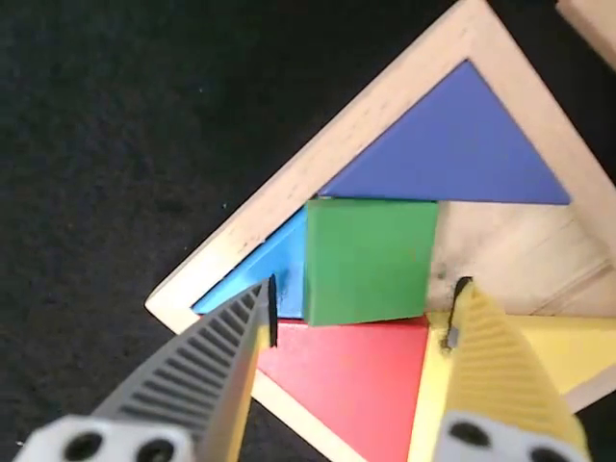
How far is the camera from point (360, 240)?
0.382 ft

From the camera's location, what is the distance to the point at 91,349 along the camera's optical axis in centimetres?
14.3

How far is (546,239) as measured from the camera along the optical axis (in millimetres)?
122

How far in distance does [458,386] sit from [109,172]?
102 millimetres

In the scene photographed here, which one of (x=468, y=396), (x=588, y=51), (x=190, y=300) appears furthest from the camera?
(x=190, y=300)

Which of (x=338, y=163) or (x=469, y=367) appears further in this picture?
(x=338, y=163)

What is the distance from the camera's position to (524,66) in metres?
0.10

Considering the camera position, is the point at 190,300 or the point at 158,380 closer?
the point at 158,380

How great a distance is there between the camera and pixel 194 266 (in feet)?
0.41

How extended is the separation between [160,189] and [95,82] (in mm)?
31

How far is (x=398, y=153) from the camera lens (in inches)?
4.39

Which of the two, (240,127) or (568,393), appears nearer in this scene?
(240,127)

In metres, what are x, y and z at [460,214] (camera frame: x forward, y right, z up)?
(0.120, 0.045, 0.003)

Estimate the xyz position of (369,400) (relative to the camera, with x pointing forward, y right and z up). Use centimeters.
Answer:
(14.2, 2.3, -5.7)

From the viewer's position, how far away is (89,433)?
0.235 feet

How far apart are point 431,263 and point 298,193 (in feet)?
0.14

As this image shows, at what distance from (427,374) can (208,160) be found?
0.09m

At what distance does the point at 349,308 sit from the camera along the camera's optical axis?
122 millimetres

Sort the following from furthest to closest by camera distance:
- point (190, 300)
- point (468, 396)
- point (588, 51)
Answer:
point (190, 300), point (588, 51), point (468, 396)

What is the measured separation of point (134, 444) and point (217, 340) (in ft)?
0.10

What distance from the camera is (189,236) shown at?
0.421 feet

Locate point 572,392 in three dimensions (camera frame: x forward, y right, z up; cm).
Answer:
(13.8, 8.6, -5.2)

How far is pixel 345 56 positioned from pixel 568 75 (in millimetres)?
54
